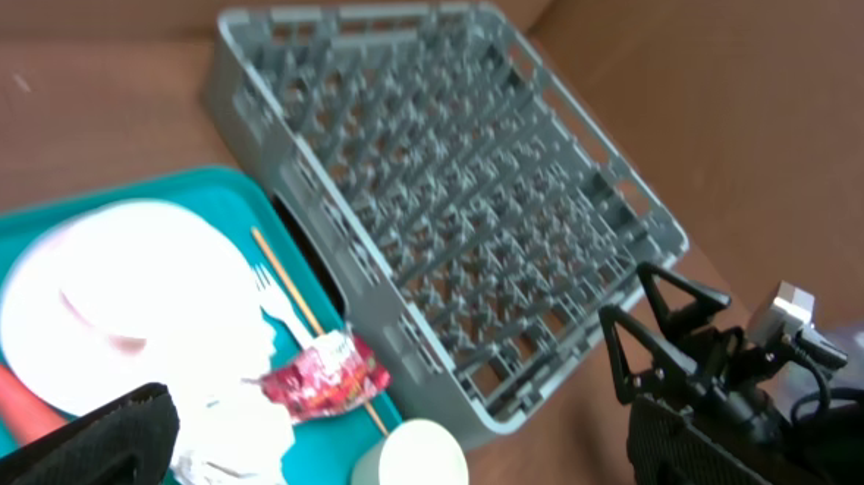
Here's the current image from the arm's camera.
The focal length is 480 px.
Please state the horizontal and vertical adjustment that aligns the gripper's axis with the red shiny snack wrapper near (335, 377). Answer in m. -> 0.060 meters left / 0.222 meters down
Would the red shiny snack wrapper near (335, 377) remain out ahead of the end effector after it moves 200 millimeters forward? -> Yep
